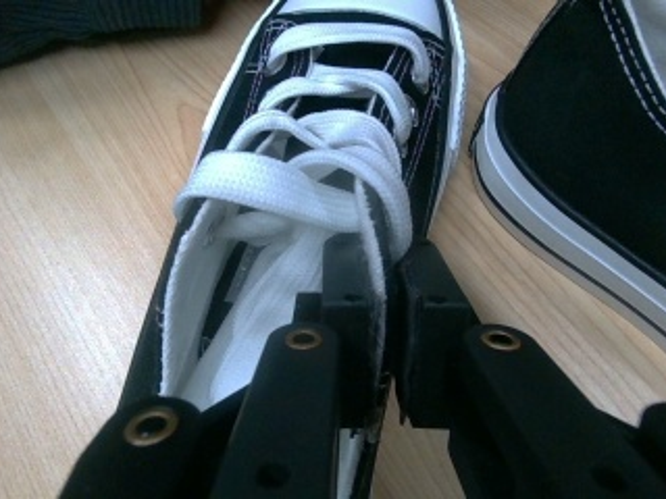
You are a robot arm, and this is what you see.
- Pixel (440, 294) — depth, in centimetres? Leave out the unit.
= 7.8
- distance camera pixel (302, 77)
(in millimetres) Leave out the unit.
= 119
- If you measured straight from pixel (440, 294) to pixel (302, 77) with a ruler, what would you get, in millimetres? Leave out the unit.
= 72
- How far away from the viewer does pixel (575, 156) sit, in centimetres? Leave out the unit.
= 12.8
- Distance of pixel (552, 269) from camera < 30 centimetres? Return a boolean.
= true
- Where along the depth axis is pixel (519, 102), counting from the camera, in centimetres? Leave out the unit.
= 14.0
